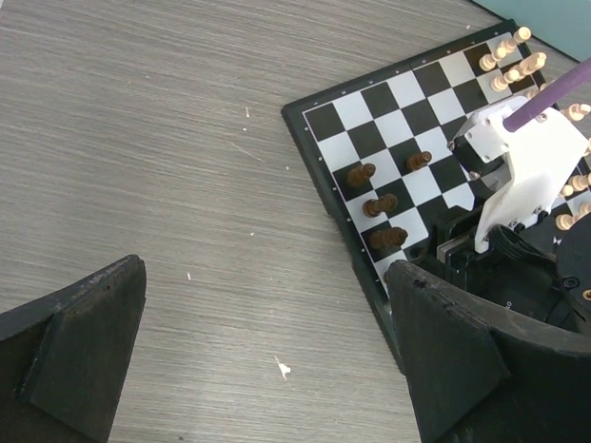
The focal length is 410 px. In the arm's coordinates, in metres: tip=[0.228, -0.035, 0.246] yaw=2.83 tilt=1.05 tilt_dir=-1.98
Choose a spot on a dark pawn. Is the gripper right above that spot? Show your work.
Dark pawn: pixel (363, 172)
Going straight down, the gripper lands at: (226, 279)
Gap right in the image ≈ 0.114 m
Gap up in the image ≈ 0.091 m
Image right, in the arm's axes = (cos(yaw), sin(yaw)) = (cos(2.83), sin(2.83)) = (-0.952, 0.307)
Image up, in the arm's axes = (-sin(yaw), cos(yaw)) = (-0.307, -0.952)
Move = gap right · image right + gap up · image up = 0.114 · (-0.952, 0.307) + 0.091 · (-0.307, -0.952) = (-0.136, -0.052) m
Goal = tip + move = (0.228, -0.035) + (-0.136, -0.052) = (0.092, -0.087) m
Distance to move = √((-0.136)² + (-0.052)²) = 0.146 m
Lined up (within 0.02 m)? 0.146 ≥ 0.02, so no
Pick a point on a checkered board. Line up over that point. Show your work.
Checkered board: pixel (394, 114)
Going straight down, the gripper lands at: (226, 279)
Gap right in the image ≈ 0.162 m
Gap up in the image ≈ 0.162 m
Image right, in the arm's axes = (cos(yaw), sin(yaw)) = (cos(2.83), sin(2.83)) = (-0.952, 0.307)
Image up, in the arm's axes = (-sin(yaw), cos(yaw)) = (-0.307, -0.952)
Move = gap right · image right + gap up · image up = 0.162 · (-0.952, 0.307) + 0.162 · (-0.307, -0.952) = (-0.204, -0.104) m
Goal = tip + move = (0.228, -0.035) + (-0.204, -0.104) = (0.024, -0.139) m
Distance to move = √((-0.204)² + (-0.104)²) = 0.229 m
Already lined up (within 0.02 m)? 0.229 ≥ 0.02, so no
